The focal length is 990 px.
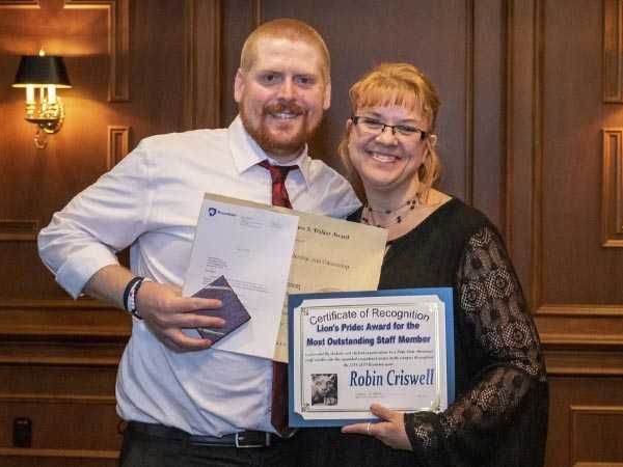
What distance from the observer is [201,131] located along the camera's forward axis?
2.45m

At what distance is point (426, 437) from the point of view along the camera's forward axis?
190cm

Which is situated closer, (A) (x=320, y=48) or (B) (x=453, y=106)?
(A) (x=320, y=48)

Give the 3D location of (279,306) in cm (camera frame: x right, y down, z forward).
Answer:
(-7, 16, 210)

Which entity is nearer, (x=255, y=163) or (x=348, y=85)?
(x=255, y=163)

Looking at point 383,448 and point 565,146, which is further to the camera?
point 565,146

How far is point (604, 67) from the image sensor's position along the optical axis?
155 inches

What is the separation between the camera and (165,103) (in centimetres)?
404

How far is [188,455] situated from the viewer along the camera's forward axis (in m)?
2.25

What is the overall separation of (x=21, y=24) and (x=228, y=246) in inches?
93.5

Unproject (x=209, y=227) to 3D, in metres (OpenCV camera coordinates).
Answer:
(-0.22, -0.01, 2.11)

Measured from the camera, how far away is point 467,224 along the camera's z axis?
2038 mm

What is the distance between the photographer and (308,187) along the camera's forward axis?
2.41 m

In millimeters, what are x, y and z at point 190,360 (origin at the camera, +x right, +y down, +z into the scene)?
(-274, 288, 2243)

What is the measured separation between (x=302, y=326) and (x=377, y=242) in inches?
9.2

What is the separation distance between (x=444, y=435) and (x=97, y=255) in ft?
2.98

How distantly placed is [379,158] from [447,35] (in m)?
2.06

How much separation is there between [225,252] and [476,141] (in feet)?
6.86

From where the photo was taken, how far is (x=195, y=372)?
223 centimetres

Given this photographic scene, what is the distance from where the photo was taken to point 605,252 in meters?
3.96

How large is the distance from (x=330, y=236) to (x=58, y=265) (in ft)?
2.23
